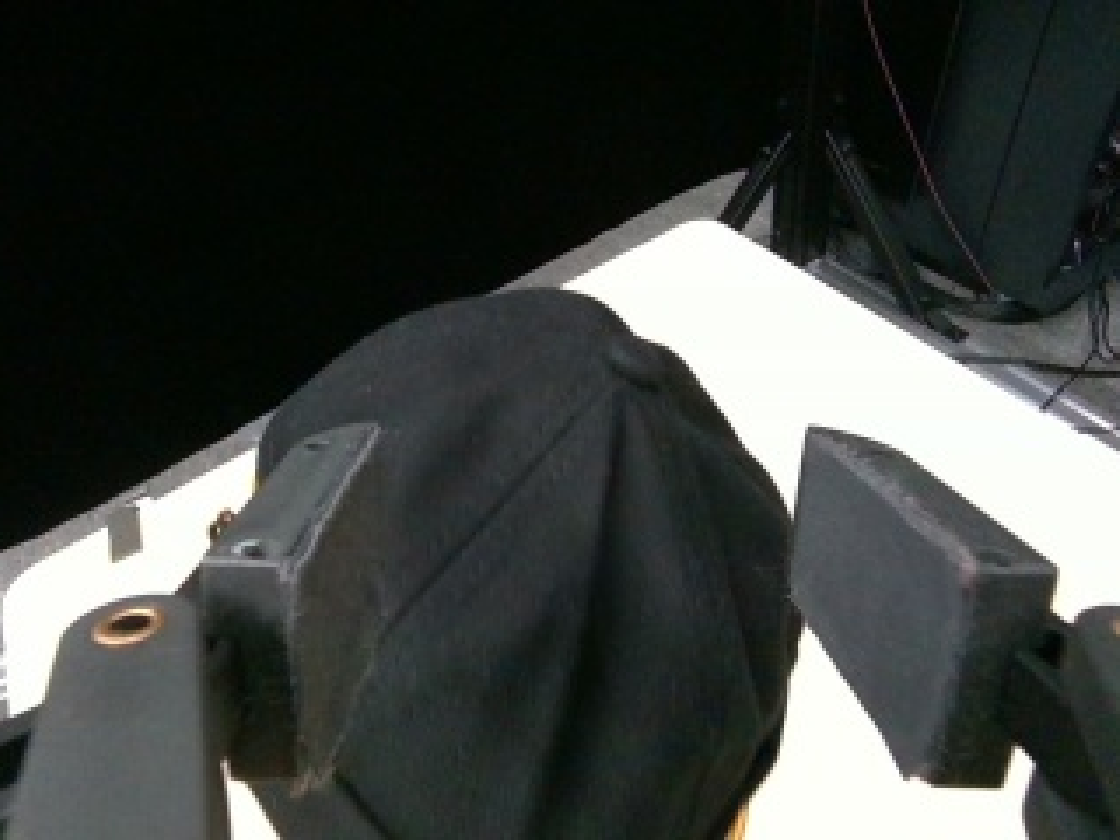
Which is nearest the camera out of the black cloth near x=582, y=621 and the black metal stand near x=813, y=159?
the black cloth

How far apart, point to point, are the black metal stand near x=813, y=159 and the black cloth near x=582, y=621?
approximately 141.3 cm

